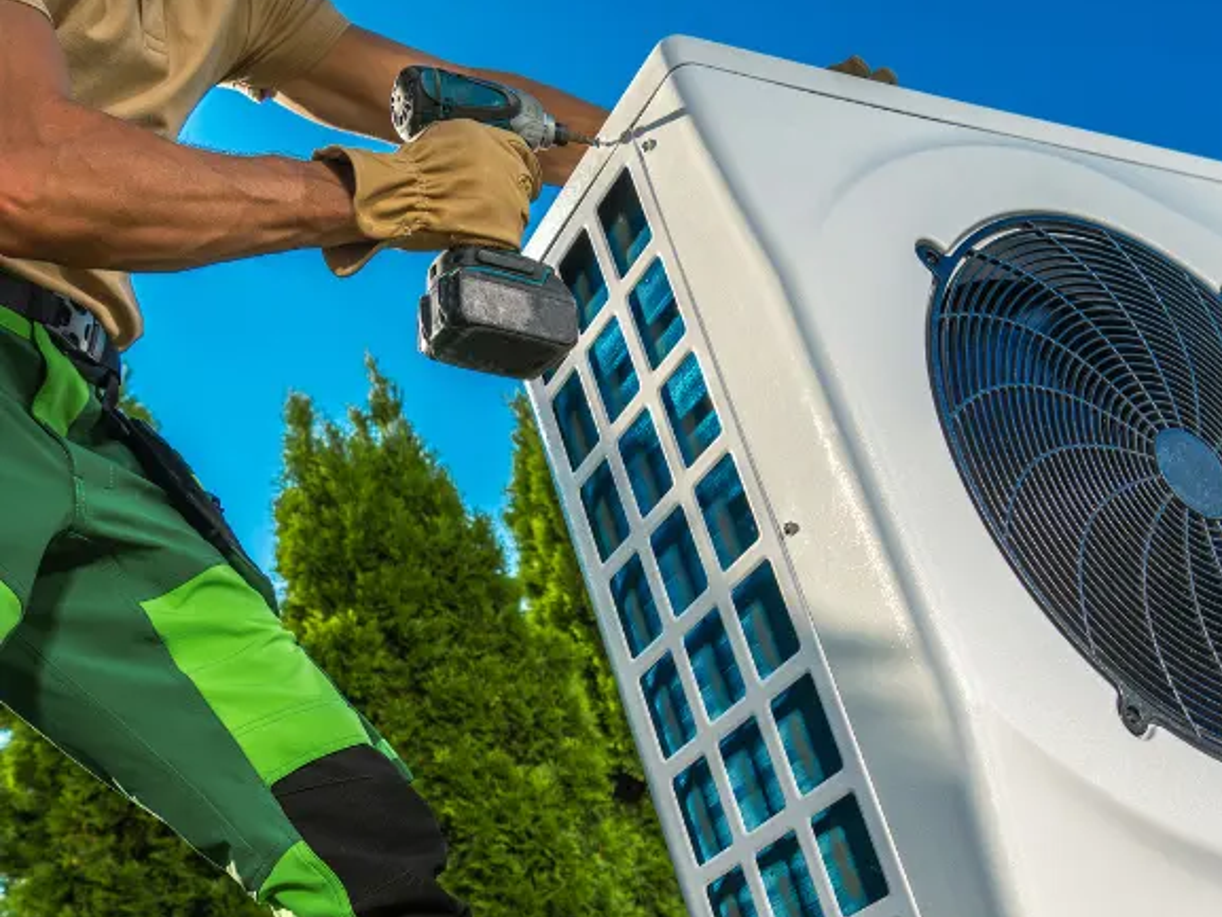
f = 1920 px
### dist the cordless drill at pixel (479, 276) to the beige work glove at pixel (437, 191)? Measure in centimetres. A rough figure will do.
7 centimetres.

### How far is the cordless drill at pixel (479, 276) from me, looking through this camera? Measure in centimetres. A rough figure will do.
134 centimetres.

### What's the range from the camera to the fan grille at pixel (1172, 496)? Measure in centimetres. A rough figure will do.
165 centimetres.

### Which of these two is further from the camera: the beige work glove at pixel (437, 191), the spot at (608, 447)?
The spot at (608, 447).

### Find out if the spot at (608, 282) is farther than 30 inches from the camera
Yep.

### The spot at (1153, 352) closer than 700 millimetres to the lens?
Nope.

